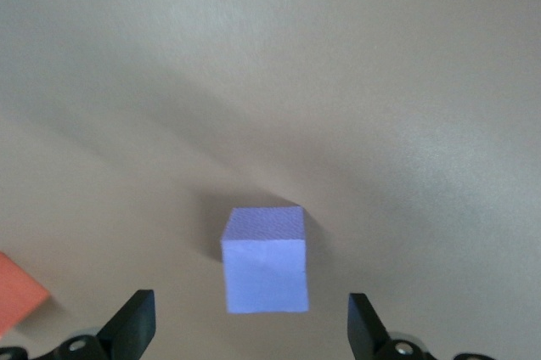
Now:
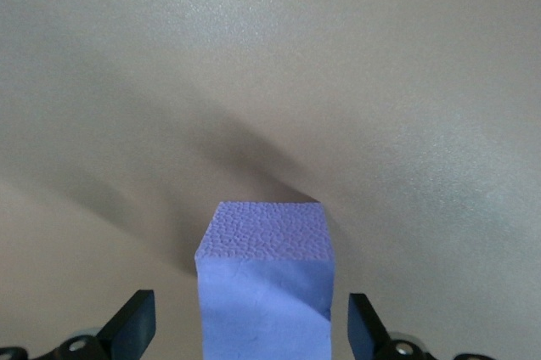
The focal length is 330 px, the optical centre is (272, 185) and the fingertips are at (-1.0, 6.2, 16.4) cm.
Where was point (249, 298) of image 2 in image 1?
[255, 265]
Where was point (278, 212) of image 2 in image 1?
[273, 213]
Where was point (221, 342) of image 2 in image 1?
[239, 295]
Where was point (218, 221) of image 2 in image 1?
[234, 220]
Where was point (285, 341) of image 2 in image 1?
[279, 293]
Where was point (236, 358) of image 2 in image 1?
[249, 306]
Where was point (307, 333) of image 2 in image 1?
[292, 287]
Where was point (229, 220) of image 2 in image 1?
[241, 219]
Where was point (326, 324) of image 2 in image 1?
[303, 280]
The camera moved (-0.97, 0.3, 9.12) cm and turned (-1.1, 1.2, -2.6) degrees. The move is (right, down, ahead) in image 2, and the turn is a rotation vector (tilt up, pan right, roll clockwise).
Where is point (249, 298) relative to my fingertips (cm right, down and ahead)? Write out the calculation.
In image 1: (255, 265)
Lens distortion: small
Without the rotation = (255, 265) rotated by (1.1, -1.2, 2.6) degrees = (245, 257)
Disparity in y = 257 - 298 = -41 px
Pixels from centre = 257 - 185 = 72 px
Depth = (focal length × move down - pixels from centre × move ahead) / disparity = (330 × 0.3 - 72 × 9.12) / (-41) = (99 - 656.64) / (-41) = -557.64 / (-41) = 13.6 cm
Right of the camera = (x - centre x) × depth / focal length = (249 - 272) × 13.6 / 330 = -0.9 cm
Down from the camera = (y - centre y) × depth / focal length = (298 - 185) × 13.6 / 330 = 4.7 cm
From the fingertips = (right, down, depth) - fingertips = (-0.9, 4.7, 13.6) - (-1.0, 6.2, 16.4) = (0.1, -1.5, -2.8) cm
If I closed now, would that point be between the fingertips? no
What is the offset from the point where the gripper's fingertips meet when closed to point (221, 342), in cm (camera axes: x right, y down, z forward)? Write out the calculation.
In image 1: (239, 295)
Lens distortion: small
Without the rotation = (239, 295) rotated by (1.1, -1.2, 2.6) degrees = (227, 287)
Disparity in y = 287 - 342 = -55 px
Pixels from centre = 287 - 185 = 102 px
Depth = (focal length × move down - pixels from centre × move ahead) / disparity = (330 × 0.3 - 102 × 9.12) / (-55) = (99 - 930.24) / (-55) = -831.24 / (-55) = 15.1 cm
Right of the camera = (x - centre x) × depth / focal length = (221 - 272) × 15.1 / 330 = -2.3 cm
Down from the camera = (y - centre y) × depth / focal length = (342 - 185) × 15.1 / 330 = 7.2 cm
From the fingertips = (right, down, depth) - fingertips = (-2.3, 7.2, 15.1) - (-1.0, 6.2, 16.4) = (-1.3, 1.0, -1.3) cm
If I closed now, would that point be between the fingertips? yes
